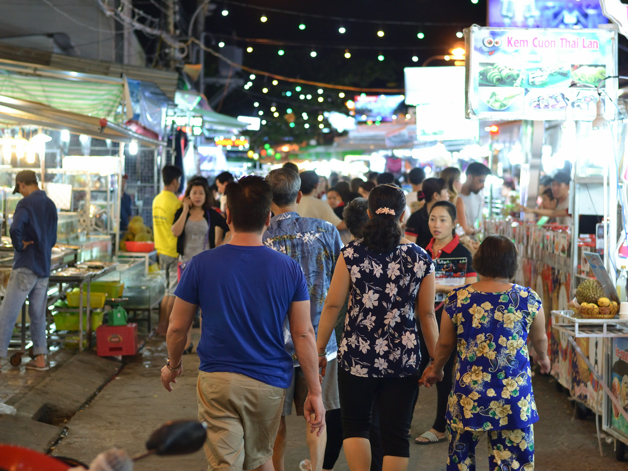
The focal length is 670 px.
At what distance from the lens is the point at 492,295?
3.52 m

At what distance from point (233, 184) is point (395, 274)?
3.59 ft

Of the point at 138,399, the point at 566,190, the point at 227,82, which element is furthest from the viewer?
the point at 227,82

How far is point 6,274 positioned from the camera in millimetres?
7344

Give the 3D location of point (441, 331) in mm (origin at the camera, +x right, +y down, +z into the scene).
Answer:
(708, 536, 3722)

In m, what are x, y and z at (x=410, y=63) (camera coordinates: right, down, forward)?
(4.85, -8.67, 33.77)

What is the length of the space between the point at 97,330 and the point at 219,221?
6.15ft

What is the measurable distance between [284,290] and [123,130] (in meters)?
6.88

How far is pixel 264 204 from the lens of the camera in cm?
311

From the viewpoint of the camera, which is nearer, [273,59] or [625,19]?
[625,19]

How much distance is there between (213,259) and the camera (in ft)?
10.0

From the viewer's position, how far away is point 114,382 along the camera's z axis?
7201 millimetres

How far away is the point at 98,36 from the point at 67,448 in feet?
46.7

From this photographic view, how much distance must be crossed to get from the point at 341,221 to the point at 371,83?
32570 millimetres

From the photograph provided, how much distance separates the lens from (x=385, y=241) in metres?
3.66

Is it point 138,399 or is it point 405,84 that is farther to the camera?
point 405,84

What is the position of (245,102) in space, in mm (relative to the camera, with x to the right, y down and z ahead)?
(-3926, -7640, 38532)

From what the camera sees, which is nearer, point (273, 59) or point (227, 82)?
point (227, 82)

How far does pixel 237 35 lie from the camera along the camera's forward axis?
31.3 meters

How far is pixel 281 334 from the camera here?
315 cm

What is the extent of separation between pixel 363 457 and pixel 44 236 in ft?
14.9

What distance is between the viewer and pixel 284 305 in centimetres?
311

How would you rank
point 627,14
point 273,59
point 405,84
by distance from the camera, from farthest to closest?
point 273,59 > point 405,84 > point 627,14
